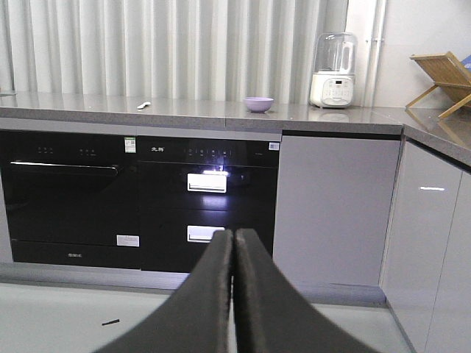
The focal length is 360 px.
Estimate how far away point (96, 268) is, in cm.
166.2
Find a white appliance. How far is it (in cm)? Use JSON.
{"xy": [333, 84], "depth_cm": 176.3}
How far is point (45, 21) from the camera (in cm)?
201.3
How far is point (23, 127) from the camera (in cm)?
148.7
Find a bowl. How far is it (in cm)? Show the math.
Location: (257, 104)
Endpoints: (246, 104), (271, 104)
Size in the image = 271 − 246 = 25 px
True size ≈ 10.7 cm
Depth = focal length × true size ÷ size in the image = 360 × 10.7 ÷ 25 = 154.1 cm
